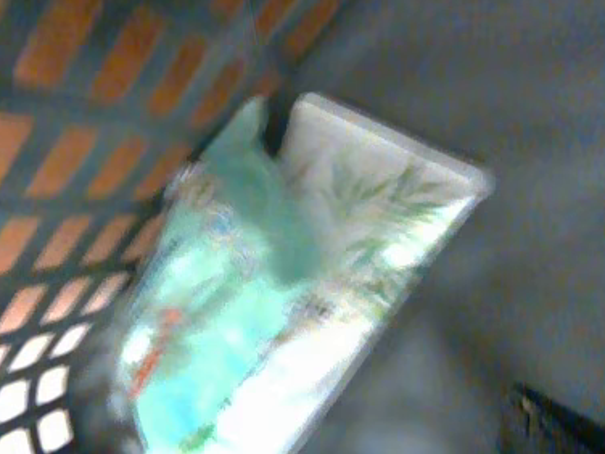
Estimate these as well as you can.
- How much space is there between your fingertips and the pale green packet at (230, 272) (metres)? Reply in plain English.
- The distance from the fingertips to the pale green packet at (230, 272) is 0.081 m.
